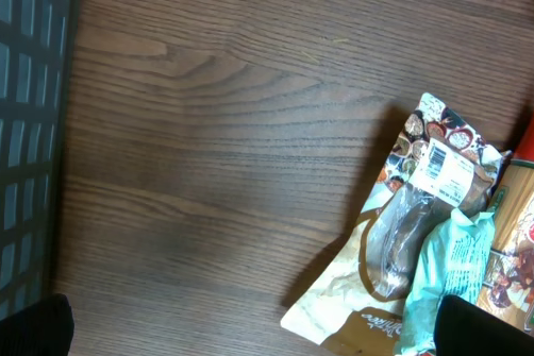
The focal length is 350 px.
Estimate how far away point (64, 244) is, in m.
0.303
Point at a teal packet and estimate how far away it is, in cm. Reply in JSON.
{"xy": [456, 244], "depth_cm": 26.2}
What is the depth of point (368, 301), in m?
0.285
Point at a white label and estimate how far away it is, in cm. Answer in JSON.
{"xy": [443, 174], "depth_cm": 26.8}
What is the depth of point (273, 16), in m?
0.285
